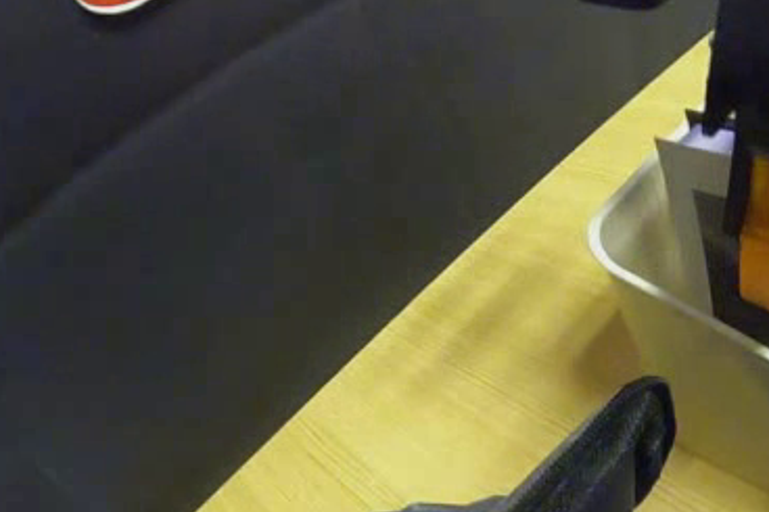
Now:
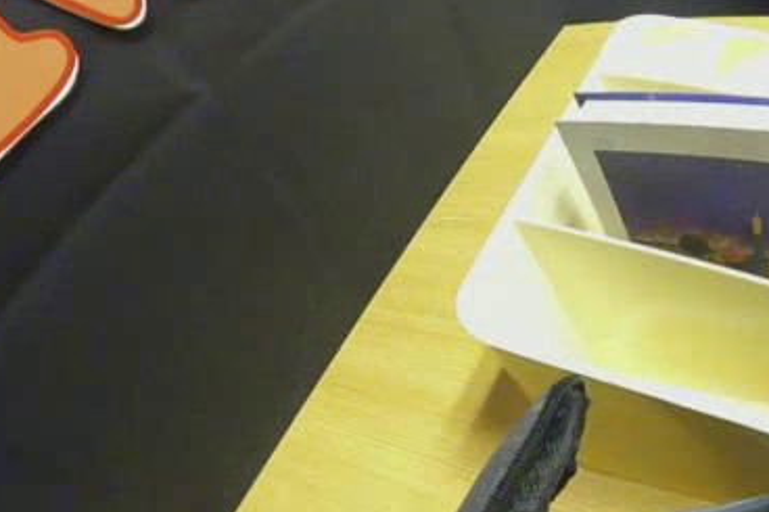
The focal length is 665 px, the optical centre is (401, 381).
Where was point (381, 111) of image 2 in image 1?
[538, 46]
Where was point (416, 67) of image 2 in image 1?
[582, 12]
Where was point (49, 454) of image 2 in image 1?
[120, 309]
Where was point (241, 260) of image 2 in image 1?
[367, 157]
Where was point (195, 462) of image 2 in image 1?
[268, 354]
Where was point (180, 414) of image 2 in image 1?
[266, 300]
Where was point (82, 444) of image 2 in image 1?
[158, 306]
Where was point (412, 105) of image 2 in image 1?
[570, 48]
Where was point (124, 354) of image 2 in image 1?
[225, 223]
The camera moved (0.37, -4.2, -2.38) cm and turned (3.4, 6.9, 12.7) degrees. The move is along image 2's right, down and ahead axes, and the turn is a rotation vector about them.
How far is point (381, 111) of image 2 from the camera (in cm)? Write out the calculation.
Same point in image 1: (538, 46)
Lens distortion: too large to triangulate
Estimated depth: about 60.9 cm
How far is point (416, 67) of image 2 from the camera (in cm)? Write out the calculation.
Same point in image 1: (582, 12)
Lens distortion: too large to triangulate
Estimated depth: about 62.9 cm
